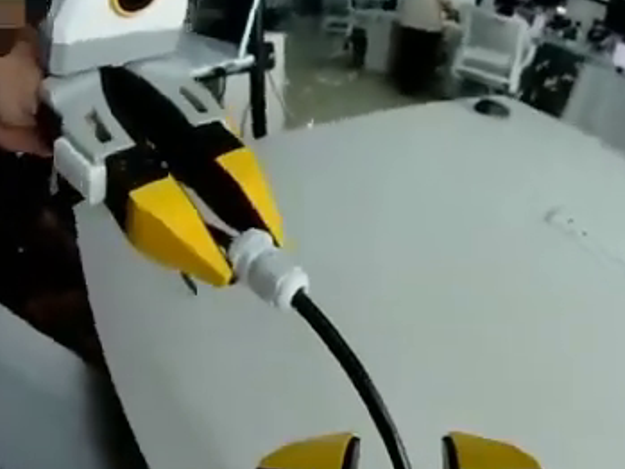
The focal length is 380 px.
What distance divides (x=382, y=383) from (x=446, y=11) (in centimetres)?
354.9

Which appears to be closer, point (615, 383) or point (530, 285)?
point (615, 383)

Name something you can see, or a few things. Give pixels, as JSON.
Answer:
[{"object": "cable", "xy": [360, 382]}]

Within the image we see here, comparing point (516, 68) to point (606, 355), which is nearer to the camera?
point (606, 355)

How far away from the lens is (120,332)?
324mm

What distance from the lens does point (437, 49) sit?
312.1cm

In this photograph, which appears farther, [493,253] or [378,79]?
[378,79]

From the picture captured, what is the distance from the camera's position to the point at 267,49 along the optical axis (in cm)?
71.4

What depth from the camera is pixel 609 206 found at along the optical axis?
529 mm

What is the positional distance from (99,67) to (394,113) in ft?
2.407

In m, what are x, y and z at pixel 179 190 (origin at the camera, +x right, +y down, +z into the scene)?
(-0.051, -0.017, 0.139)

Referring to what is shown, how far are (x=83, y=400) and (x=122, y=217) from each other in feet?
0.830

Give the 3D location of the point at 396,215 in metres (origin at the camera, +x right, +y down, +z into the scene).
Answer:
(0.108, -0.025, 0.479)

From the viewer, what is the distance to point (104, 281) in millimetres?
376

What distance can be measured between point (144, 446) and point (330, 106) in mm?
3004

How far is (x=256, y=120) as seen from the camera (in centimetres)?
80.7

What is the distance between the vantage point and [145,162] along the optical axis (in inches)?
5.49

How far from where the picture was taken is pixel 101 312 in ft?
1.123
